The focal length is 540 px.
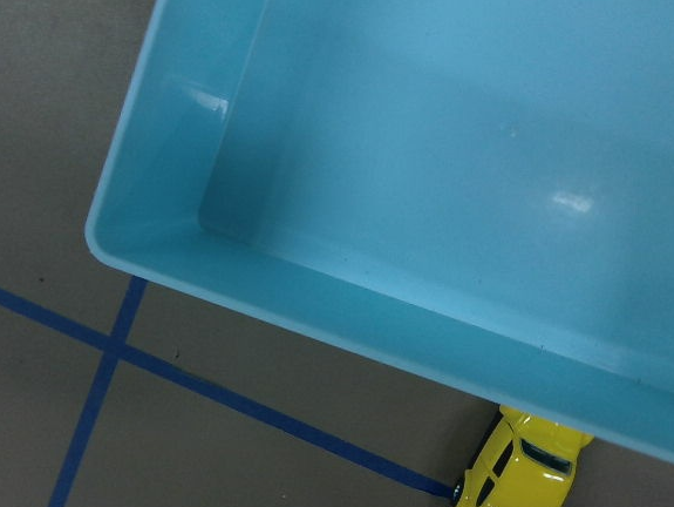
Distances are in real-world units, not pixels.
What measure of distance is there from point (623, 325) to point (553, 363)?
50mm

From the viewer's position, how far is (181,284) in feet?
0.760

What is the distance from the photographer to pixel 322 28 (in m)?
0.298

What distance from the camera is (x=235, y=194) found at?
1.015 ft

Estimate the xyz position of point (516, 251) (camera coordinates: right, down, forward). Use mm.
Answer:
(100, -1, 301)

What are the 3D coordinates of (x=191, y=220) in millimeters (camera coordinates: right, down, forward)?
(-83, -19, 307)

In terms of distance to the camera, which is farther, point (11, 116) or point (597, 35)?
point (11, 116)

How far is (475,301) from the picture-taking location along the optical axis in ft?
1.000

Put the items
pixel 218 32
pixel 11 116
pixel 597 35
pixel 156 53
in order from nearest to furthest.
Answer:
1. pixel 156 53
2. pixel 218 32
3. pixel 597 35
4. pixel 11 116

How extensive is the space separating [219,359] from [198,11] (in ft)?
0.628

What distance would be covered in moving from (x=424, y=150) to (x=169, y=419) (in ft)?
0.727

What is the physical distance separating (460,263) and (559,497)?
13.7 cm

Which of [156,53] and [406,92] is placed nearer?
[156,53]

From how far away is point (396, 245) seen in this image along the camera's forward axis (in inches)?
12.01

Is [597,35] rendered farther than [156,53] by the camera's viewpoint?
Yes

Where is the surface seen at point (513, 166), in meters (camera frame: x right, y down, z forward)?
(0.097, -0.048, 0.298)

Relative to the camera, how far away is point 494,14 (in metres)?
0.292

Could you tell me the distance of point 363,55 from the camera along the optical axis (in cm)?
29.8

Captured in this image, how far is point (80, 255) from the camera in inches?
12.76

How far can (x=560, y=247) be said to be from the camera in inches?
11.79

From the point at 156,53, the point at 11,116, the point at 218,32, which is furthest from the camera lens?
the point at 11,116

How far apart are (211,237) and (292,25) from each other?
0.126m

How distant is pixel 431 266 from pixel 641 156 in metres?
0.126
